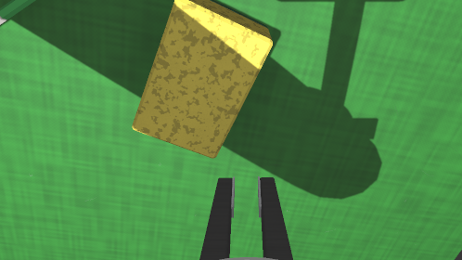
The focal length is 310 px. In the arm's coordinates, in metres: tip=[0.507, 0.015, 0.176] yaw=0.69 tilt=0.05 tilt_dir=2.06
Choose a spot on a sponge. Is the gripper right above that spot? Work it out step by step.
Sponge: at (201, 73)
Spot straight below the gripper: (244, 95)
Error right in the picture: about -0.026 m
Error up in the picture: about 0.032 m
Picture right, in the arm's axes = (cos(yaw), sin(yaw)) = (cos(0.69), sin(0.69)) = (0.771, 0.637)
Picture up, in the arm's axes = (-sin(yaw), cos(yaw)) = (-0.637, 0.771)
Move = error right * picture right + error up * picture up = -0.026 * (0.771, 0.637) + 0.032 * (-0.637, 0.771) = (-0.040, 0.008) m
Target = tip + move = (0.507, 0.015) + (-0.040, 0.008) = (0.467, 0.023) m
Distance to move = sqrt((-0.040)^2 + 0.008^2) = 0.041 m
Lined up (within 0.02 m)? 0.041 >= 0.02, so no
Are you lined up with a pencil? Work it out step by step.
Pencil: at (18, 4)
Spot straight below the gripper: (244, 95)
Error right in the picture: about -0.141 m
Error up in the picture: about 0.066 m
Picture right, in the arm's axes = (cos(yaw), sin(yaw)) = (cos(0.69), sin(0.69)) = (0.771, 0.637)
Picture up, in the arm's axes = (-sin(yaw), cos(yaw)) = (-0.637, 0.771)
Move = error right * picture right + error up * picture up = -0.141 * (0.771, 0.637) + 0.066 * (-0.637, 0.771) = (-0.151, -0.039) m
Target = tip + move = (0.507, 0.015) + (-0.151, -0.039) = (0.356, -0.024) m
Distance to move = sqrt((-0.151)^2 + (-0.039)^2) = 0.156 m
Lined up (within 0.02 m)? 0.156 >= 0.02, so no
